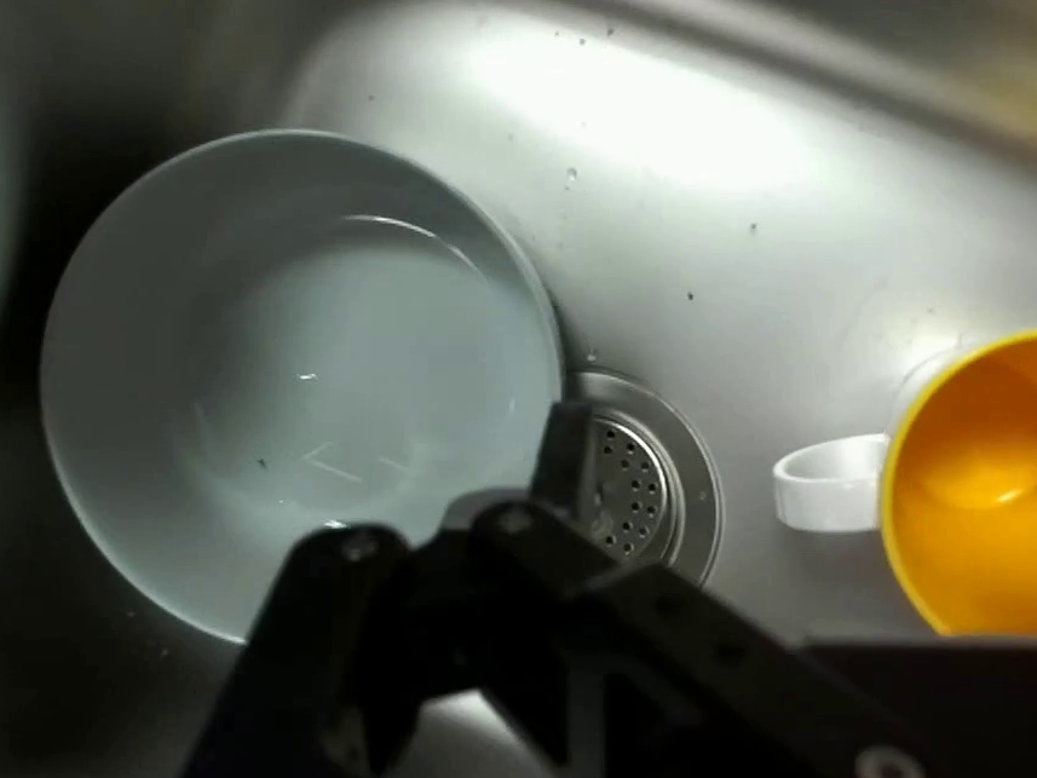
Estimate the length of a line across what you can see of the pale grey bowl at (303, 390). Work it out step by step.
Real span: about 17.4 cm
Edges: (60, 480), (502, 236)
Span in pixels = sqrt((502 - 60)^2 + (480 - 236)^2) = 505 px
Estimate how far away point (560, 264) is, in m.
0.36
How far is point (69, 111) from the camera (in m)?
0.31
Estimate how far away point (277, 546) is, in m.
0.36
